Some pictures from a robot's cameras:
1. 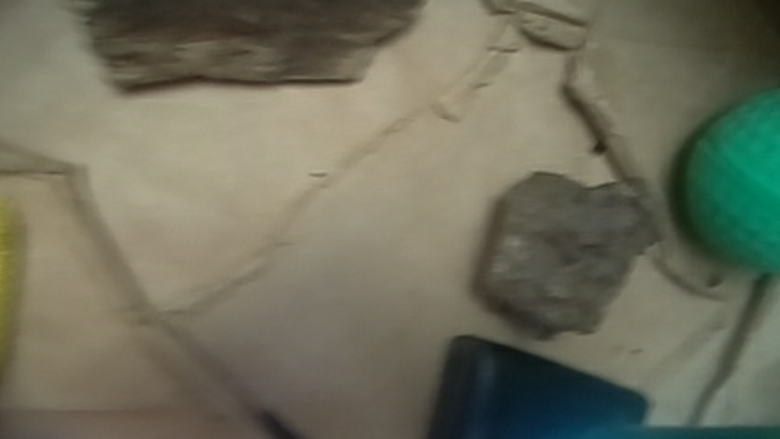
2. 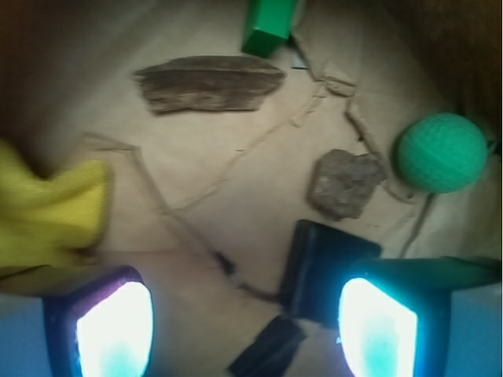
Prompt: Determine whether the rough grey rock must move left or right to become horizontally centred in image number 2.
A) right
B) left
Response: B

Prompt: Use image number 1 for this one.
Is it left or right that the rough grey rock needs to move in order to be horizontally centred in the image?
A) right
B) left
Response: B

